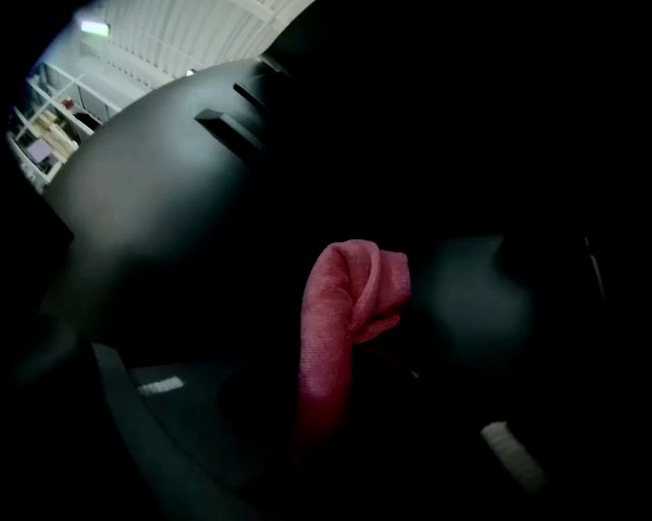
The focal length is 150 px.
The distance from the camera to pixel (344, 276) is 9 cm.
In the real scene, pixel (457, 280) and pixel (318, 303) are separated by 15 cm, point to point.
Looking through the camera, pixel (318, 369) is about 7 cm away.
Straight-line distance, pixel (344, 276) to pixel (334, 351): 4 cm.
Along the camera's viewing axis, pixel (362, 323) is 8 cm out.
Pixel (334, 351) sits 7 cm from the camera.
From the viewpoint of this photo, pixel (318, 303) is 8 cm away.
